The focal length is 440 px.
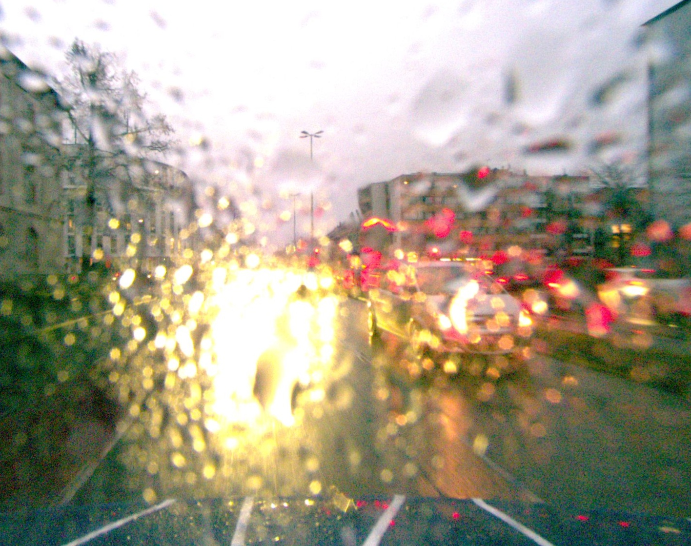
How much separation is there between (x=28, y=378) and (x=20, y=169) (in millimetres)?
21183

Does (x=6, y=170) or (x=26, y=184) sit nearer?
(x=6, y=170)

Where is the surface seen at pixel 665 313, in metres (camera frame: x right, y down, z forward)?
(7.65, 1.03, 13.19)

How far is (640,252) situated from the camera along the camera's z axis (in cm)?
3465

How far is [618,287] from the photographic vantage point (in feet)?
61.3

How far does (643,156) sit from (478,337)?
40371 millimetres

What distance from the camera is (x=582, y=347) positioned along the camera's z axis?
9048mm

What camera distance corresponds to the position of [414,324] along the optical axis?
301 inches

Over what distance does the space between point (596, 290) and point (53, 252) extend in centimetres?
2775

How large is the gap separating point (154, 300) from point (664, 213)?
34.6m

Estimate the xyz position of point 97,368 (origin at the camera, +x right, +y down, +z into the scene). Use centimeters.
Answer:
(-438, 169, 704)

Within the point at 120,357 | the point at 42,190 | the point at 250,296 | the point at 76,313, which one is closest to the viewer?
the point at 120,357

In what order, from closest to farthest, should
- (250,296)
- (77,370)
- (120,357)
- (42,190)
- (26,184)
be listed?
(77,370), (120,357), (250,296), (26,184), (42,190)

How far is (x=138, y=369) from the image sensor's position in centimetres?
705

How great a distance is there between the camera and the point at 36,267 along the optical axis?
22.6 m

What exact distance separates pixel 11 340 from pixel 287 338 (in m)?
6.70

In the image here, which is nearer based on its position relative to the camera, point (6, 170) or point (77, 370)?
point (77, 370)

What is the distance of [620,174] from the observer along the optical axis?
3467cm

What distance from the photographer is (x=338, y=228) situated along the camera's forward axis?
86.3 feet

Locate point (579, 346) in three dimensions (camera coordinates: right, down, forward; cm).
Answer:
(377, 125, 860)

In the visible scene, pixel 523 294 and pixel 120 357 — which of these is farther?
pixel 120 357

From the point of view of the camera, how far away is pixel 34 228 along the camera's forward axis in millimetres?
22595

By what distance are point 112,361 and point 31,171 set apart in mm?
22233
